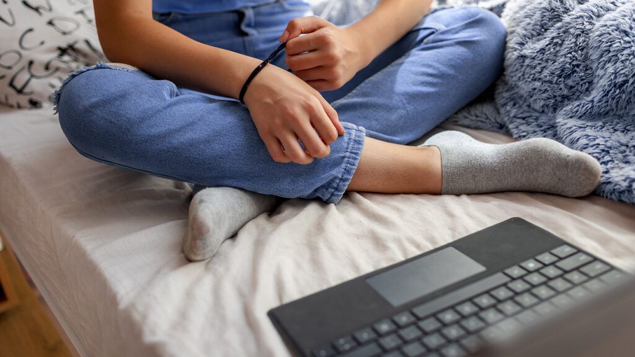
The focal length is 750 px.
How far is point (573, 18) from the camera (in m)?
0.937
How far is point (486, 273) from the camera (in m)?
0.678
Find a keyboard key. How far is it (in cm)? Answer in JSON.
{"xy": [459, 295], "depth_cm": 65.3}
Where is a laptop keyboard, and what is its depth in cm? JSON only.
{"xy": [480, 308], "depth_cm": 63.9}
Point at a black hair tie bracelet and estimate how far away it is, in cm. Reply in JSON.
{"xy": [259, 70], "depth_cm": 81.2}
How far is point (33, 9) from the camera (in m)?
1.141
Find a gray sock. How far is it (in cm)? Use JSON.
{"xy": [513, 166], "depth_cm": 82.7}
